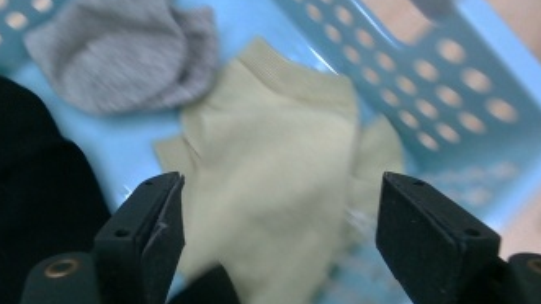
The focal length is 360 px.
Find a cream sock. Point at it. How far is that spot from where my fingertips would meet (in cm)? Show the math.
Where the fingertips would meet: pixel (277, 198), depth ≈ 11.4 cm
Cream sock: pixel (277, 167), depth ≈ 18.2 cm
Forward = object depth - fingertip depth = 18.2 - 11.4 = 6.8 cm
Right of the fingertips ≈ 0.6 cm
Down from the fingertips ≈ -1.1 cm
Distance = √(forward² + right² + down²) = √(6.8² + 0.6² + (-1.1)²) = 6.9 cm
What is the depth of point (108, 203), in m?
0.185
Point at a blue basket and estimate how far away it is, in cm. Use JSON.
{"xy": [520, 118], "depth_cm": 13.3}
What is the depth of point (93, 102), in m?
0.176
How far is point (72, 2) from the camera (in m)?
0.168
